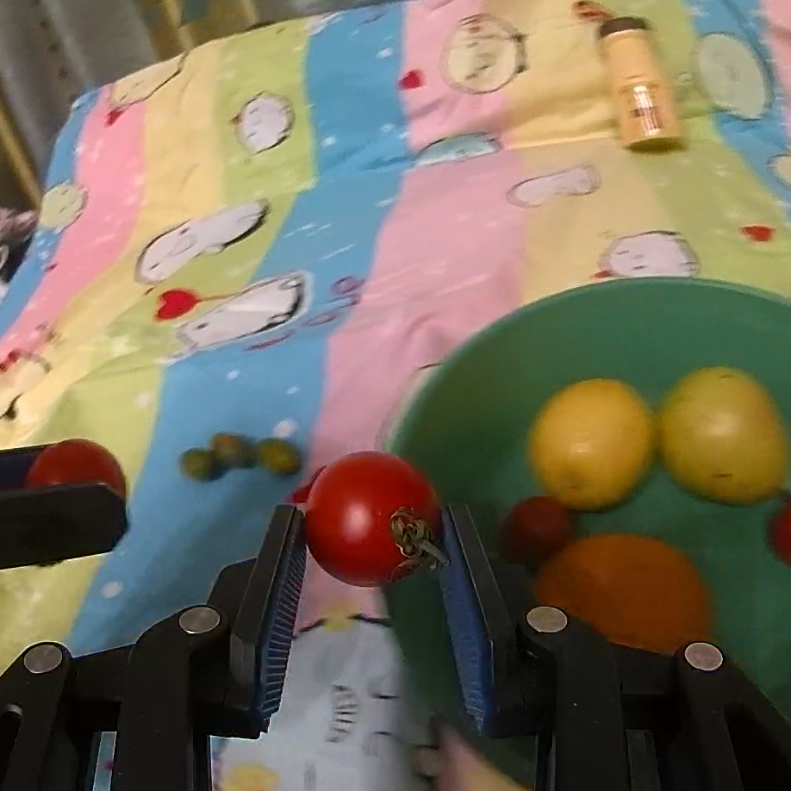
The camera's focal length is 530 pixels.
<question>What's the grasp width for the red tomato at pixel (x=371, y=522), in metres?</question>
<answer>0.029 metres</answer>
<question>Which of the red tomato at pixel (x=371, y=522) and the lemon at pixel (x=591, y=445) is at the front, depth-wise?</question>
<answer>the red tomato</answer>
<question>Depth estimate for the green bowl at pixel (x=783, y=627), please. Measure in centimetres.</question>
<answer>14.4 centimetres</answer>
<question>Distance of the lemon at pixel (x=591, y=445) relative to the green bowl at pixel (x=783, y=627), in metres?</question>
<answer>0.115 metres</answer>
